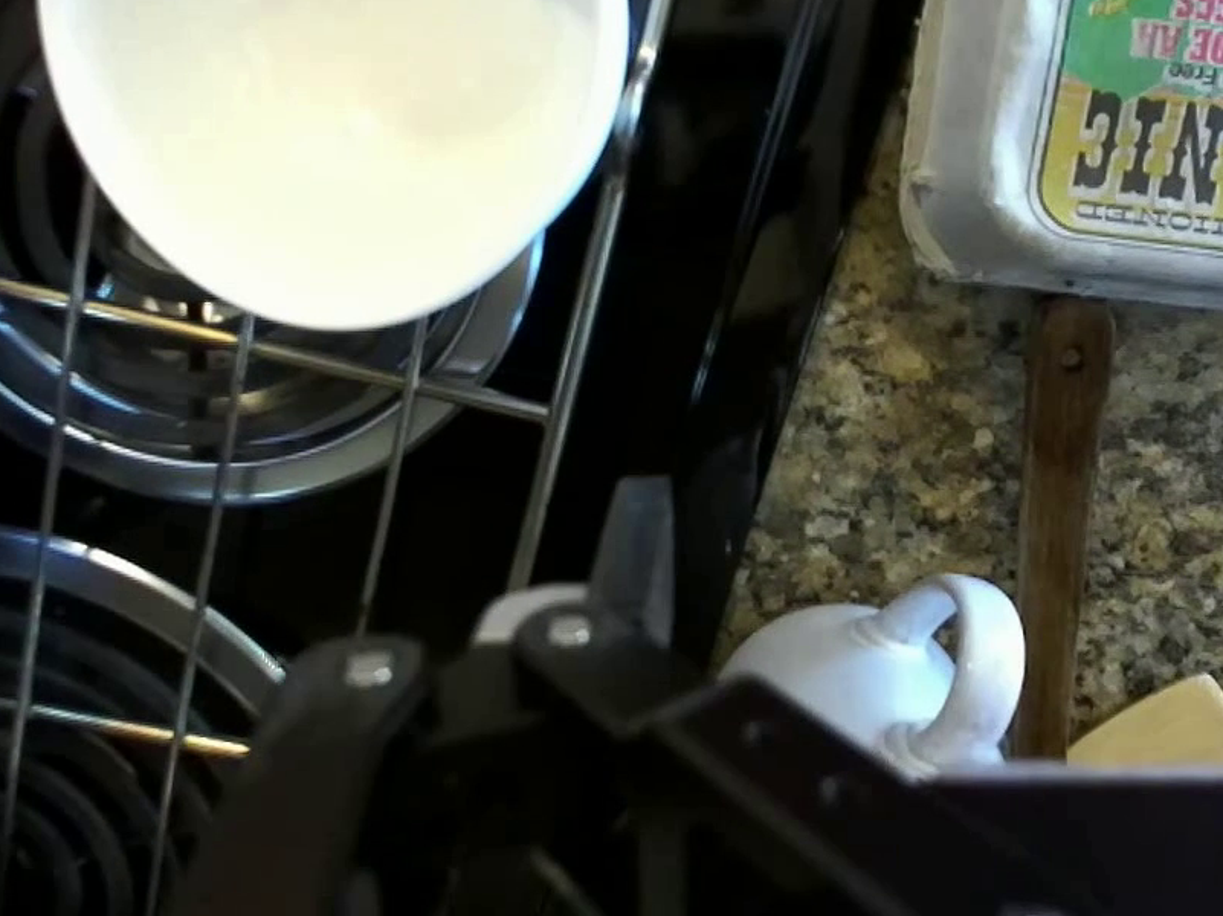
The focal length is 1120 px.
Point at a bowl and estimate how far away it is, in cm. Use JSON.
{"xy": [332, 8], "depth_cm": 26.2}
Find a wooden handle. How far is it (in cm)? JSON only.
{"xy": [1072, 344], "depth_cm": 31.6}
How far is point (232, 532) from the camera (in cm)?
32.2
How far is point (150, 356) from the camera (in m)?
0.303
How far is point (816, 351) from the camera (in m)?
0.333
